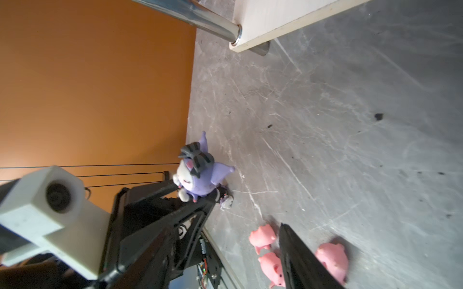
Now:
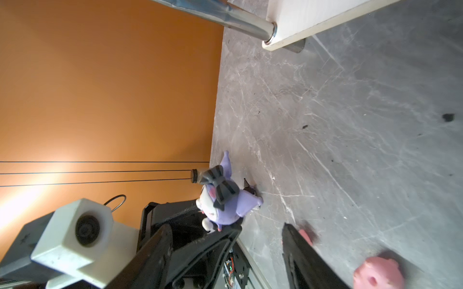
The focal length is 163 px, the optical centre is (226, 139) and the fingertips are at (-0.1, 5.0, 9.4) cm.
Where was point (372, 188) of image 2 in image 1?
[324, 181]
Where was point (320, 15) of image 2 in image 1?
[277, 21]
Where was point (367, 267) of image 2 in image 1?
[319, 253]
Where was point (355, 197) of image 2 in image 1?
[311, 190]
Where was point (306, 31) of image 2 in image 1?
[266, 34]
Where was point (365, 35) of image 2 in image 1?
[318, 42]
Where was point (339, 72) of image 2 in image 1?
[297, 75]
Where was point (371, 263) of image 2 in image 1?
[323, 249]
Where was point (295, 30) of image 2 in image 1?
[257, 33]
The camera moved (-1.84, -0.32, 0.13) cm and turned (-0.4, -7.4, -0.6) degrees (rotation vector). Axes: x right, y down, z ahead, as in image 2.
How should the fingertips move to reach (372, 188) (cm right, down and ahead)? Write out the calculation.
Same point in image 1: (324, 181)
Lens distortion: small
With the camera's turn undone = (324, 181) rotated by (0.4, 7.4, 0.6) degrees = (355, 185)
Shift in x = 355 - 372 = -17 px
Pixels from centre = 355 - 226 = 129 px
Depth = (focal length × move right - pixels from centre × move ahead) / shift = (163 × (-1.84) - 129 × 0.13) / (-17) = (-299.92 - 16.77) / (-17) = -316.69 / (-17) = 18.6 cm
Right of the camera ≈ 16.9 cm
Down from the camera ≈ 5.3 cm
From the fingertips = (right, down, depth) - fingertips = (16.9, 5.3, 18.6) - (-0.1, 5.0, 9.4) = (17.0, 0.3, 9.2) cm
If I closed now, would that point be between the fingertips? no
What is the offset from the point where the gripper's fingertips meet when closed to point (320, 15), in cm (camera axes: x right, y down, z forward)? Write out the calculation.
Same point in image 1: (277, 21)
Lens distortion: small
With the camera's turn undone = (277, 21) rotated by (0.4, 7.4, 0.6) degrees = (303, 14)
Shift in x = 303 - 320 = -17 px
Pixels from centre = 303 - 226 = 77 px
Depth = (focal length × move right - pixels from centre × move ahead) / shift = (163 × (-1.84) - 77 × 0.13) / (-17) = (-299.92 - 10.01) / (-17) = -309.93 / (-17) = 18.2 cm
Right of the camera ≈ 10.6 cm
Down from the camera ≈ -13.0 cm
From the fingertips = (right, down, depth) - fingertips = (10.6, -13.0, 18.2) - (-0.1, 5.0, 9.4) = (10.7, -18.0, 8.8) cm
If I closed now, would that point be between the fingertips? no
